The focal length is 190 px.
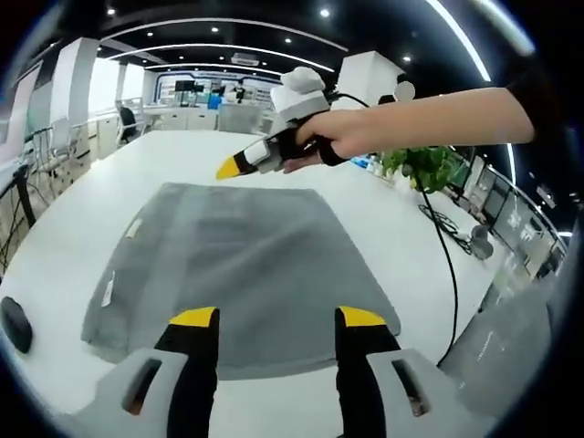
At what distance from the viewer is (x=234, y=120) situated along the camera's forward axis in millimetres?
2153

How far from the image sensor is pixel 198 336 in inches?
2.96

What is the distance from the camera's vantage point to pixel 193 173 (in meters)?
0.427

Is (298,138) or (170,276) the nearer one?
(170,276)

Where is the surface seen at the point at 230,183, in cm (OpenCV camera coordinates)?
(-12.5, -8.8, 42.4)

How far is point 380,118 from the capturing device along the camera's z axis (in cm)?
16.6

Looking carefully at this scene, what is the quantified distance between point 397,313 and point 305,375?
0.160 metres

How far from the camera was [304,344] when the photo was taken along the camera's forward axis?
16.5 centimetres

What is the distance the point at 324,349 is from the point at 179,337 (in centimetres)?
14.8

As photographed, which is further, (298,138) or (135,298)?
(298,138)

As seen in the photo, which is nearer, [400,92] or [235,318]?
[235,318]

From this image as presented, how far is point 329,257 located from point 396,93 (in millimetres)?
1844

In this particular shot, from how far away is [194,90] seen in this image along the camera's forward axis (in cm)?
420.8

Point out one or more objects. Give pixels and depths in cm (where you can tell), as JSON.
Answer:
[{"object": "black mouse", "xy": [13, 323]}, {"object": "white table", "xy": [82, 201]}, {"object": "plant", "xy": [422, 162], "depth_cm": 62.1}, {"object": "cable", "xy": [450, 264]}, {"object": "grey towel", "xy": [233, 260], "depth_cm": 23.9}]

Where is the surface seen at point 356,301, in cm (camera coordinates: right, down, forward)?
(9.2, 10.2, 22.4)

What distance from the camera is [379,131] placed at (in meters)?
0.172

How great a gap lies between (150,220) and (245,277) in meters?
0.186

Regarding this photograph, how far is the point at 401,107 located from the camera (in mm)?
151
